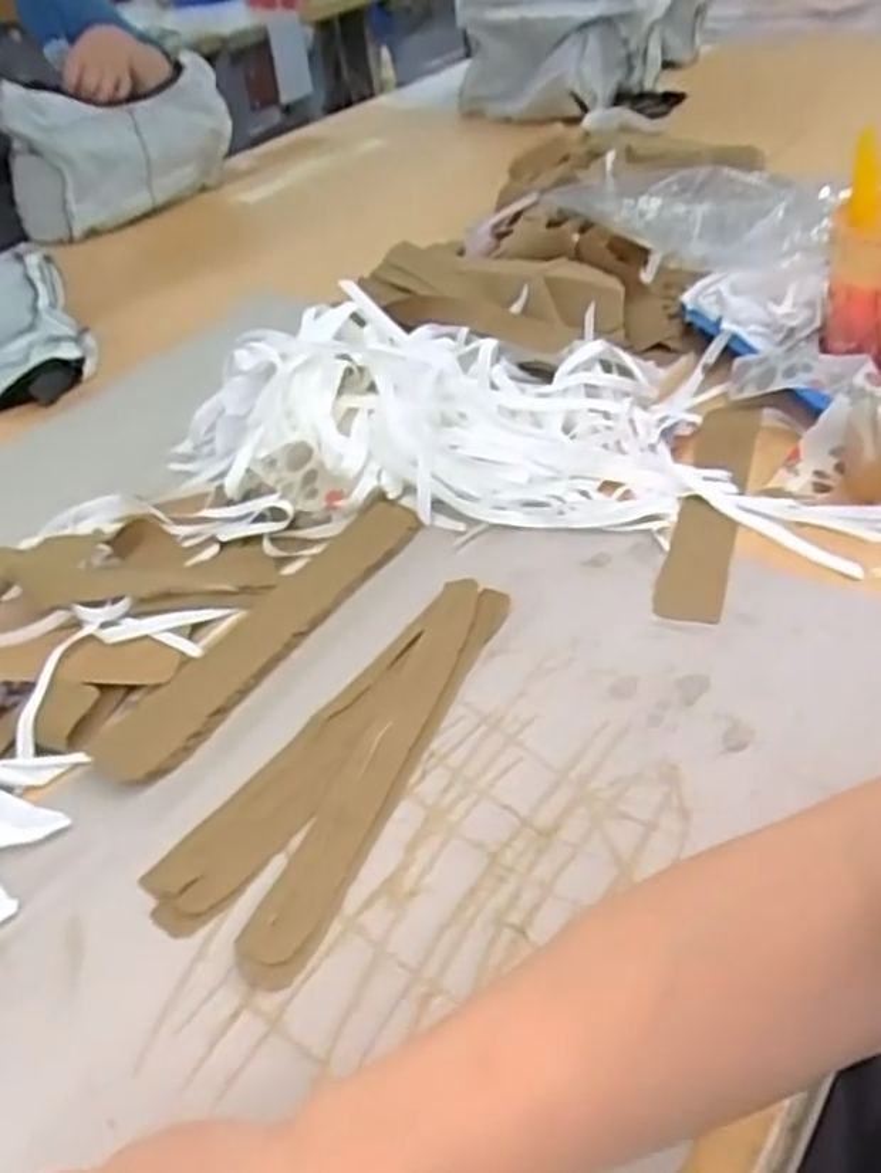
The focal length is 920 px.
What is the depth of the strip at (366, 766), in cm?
49.6
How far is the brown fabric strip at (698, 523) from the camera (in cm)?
63.4
